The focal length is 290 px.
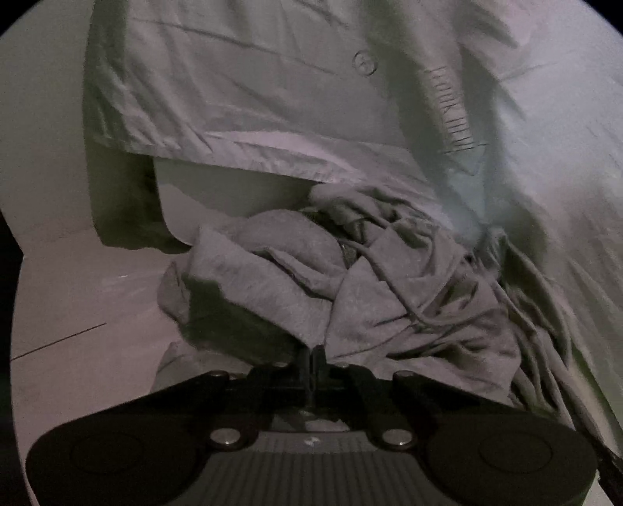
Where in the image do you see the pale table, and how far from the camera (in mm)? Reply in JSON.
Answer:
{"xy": [78, 296], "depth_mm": 246}

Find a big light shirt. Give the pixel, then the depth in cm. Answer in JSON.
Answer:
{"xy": [253, 86], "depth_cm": 25.3}

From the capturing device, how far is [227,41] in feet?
0.693

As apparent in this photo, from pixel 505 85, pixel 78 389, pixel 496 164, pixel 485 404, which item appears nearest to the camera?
pixel 485 404

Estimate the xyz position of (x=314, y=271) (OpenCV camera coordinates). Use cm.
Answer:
(0.2, -0.4, 23.1)

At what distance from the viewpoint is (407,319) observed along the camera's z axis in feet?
0.679

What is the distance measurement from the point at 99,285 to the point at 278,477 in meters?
0.314

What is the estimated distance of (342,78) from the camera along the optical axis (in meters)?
0.279

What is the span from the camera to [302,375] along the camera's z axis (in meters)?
0.105

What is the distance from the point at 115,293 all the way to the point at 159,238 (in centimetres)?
9.1

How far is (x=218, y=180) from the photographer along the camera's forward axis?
0.955 ft

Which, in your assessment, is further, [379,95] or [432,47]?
[379,95]

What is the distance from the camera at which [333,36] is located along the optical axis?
24.2 cm

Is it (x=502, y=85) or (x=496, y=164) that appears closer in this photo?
(x=502, y=85)

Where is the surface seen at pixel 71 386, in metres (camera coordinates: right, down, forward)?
(-0.220, 0.101, 0.185)

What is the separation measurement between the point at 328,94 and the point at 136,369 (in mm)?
345

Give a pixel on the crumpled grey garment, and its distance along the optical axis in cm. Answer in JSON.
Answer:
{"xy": [351, 288], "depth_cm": 21.2}

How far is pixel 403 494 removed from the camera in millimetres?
41

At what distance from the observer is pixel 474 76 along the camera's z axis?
0.247m

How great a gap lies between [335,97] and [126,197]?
0.934 feet
